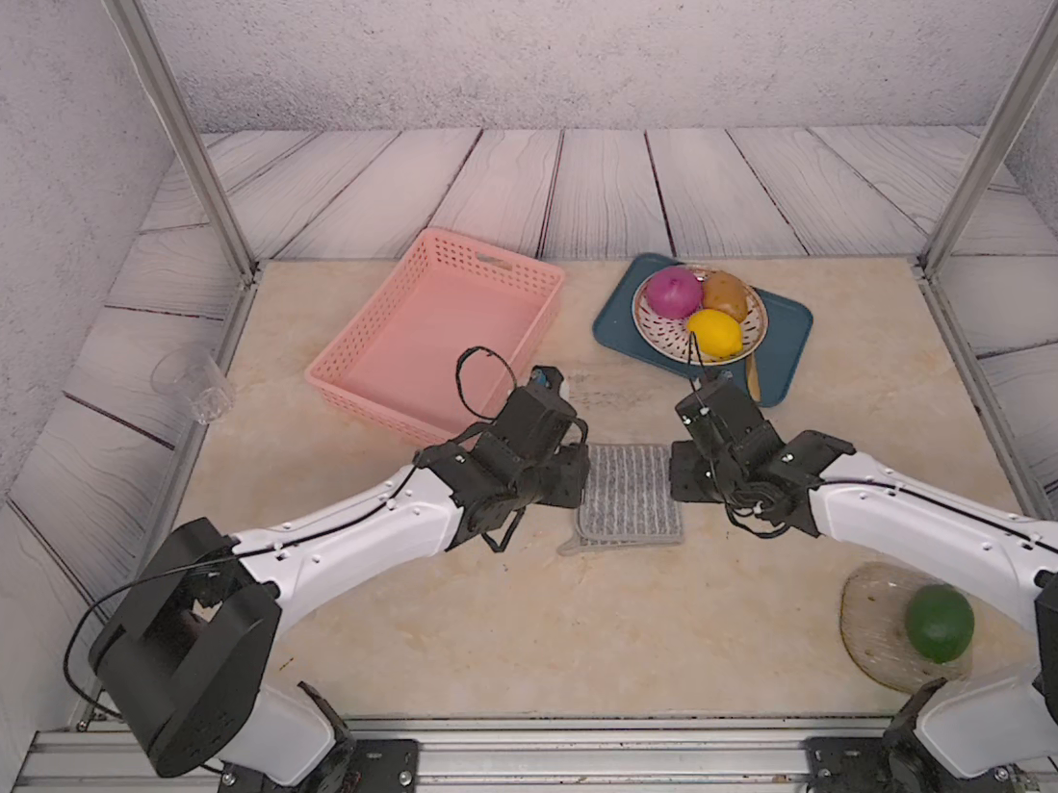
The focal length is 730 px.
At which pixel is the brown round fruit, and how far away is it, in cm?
(719, 289), 112.5 cm
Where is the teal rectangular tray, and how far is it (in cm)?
(616, 325), 114.3 cm
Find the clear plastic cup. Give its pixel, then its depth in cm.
(194, 376), 104.8 cm
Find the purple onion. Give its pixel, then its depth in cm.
(671, 293), 110.9 cm
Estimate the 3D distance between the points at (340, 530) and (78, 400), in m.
0.519
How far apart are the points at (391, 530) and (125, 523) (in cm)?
58.7
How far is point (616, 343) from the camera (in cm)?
112.3
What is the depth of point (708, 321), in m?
1.094
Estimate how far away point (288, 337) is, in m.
1.145
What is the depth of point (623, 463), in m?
0.952
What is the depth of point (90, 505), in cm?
86.2
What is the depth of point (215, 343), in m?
1.192
